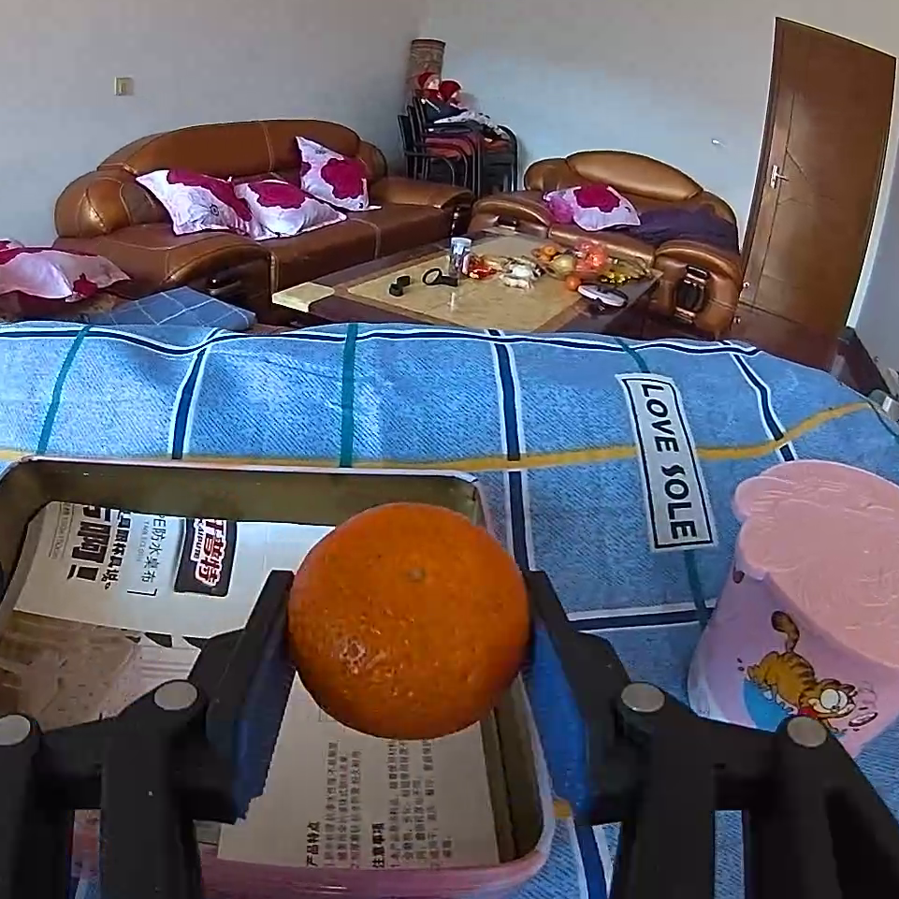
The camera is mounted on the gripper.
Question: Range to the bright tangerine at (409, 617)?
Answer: around 3.6 inches

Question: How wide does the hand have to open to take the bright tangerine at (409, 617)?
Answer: around 1.7 inches

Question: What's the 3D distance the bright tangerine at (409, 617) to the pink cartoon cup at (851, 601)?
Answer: around 5.1 inches

